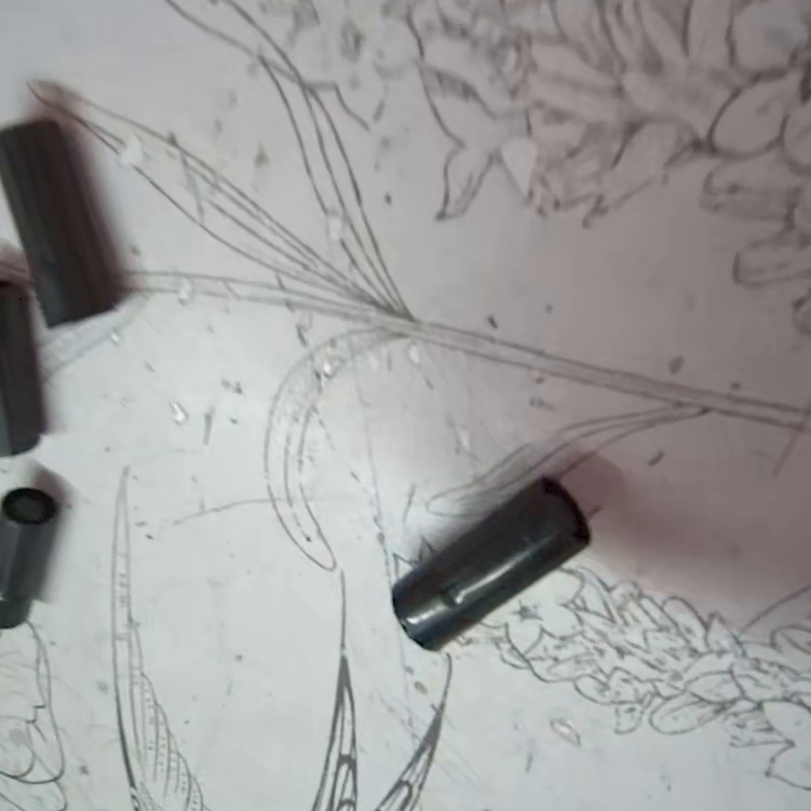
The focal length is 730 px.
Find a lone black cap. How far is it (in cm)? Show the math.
Location: (492, 562)
Endpoints: (400, 625), (576, 502)
Apparent size = √((576 − 400)² + (625 − 502)²) = 215 px
Actual size ≈ 3.6 cm
Distance = focal length × actual size / apparent size = 730 × 3.6 / 215 = 12.2 cm
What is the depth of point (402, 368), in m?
0.13
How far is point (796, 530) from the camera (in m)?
0.11
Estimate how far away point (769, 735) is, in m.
0.12
